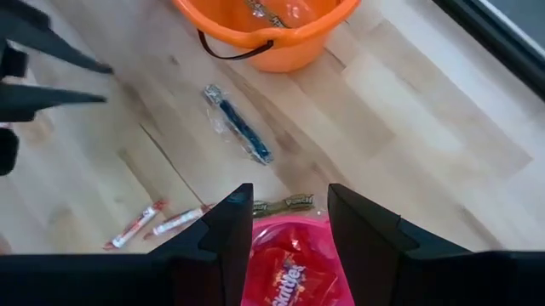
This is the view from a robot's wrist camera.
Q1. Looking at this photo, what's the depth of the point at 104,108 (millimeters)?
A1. 348

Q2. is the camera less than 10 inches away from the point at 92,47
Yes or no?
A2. no

